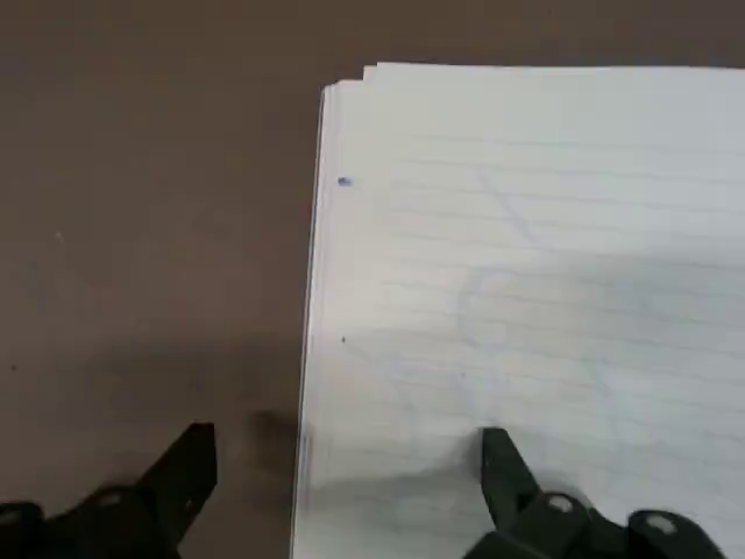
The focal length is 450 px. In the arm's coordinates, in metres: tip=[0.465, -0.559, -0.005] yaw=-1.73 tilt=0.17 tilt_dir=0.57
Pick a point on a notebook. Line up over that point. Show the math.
Notebook: at (529, 250)
Where the gripper would land: (350, 432)
Gap right in the image ≈ 0.058 m
Gap up in the image ≈ 0.061 m
Image right, in the arm's axes = (cos(yaw), sin(yaw)) = (cos(-1.73), sin(-1.73)) = (-0.159, -0.987)
Image up, in the arm's axes = (-sin(yaw), cos(yaw)) = (0.987, -0.159)
Move = gap right × image right + gap up × image up = 0.058 × (-0.159, -0.987) + 0.061 × (0.987, -0.159) = (0.051, -0.067) m
New position = tip + move = (0.465, -0.559) + (0.051, -0.067) = (0.516, -0.626) m
Length of the move = √(0.051² + (-0.067)²) = 0.084 m
Lined up before moving (within 0.02 m)? 0.084 ≥ 0.02, so no
